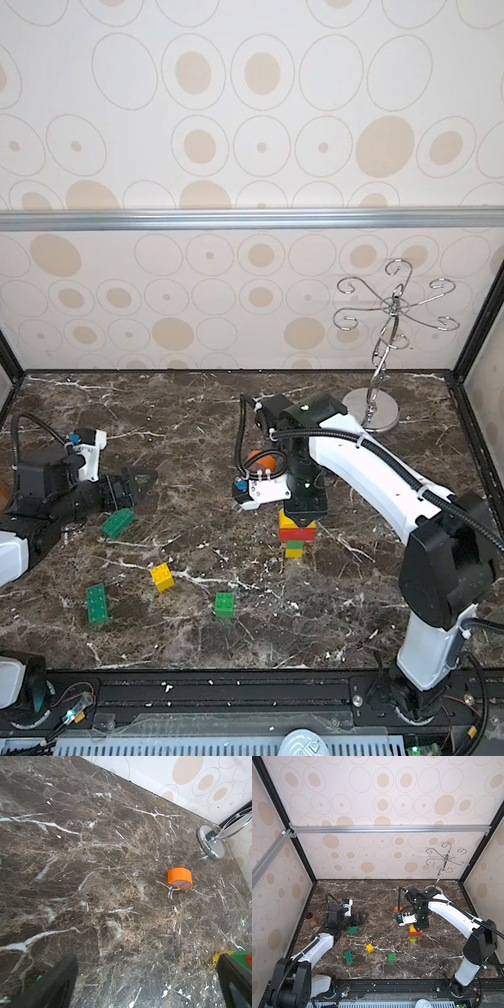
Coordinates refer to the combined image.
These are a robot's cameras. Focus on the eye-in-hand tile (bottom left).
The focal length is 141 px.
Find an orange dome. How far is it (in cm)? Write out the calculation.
Position in the image: (180, 879)
Opposite edges: (167, 879), (192, 879)
Apparent span = 192 - 167 = 25 px
Real span ≈ 5.7 cm
Distance from the camera = focal length × real span / apparent span = 141 × 5.7 / 25 = 32.1 cm
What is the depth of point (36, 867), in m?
0.196
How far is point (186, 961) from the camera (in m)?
0.284
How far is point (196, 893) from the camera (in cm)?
39.2
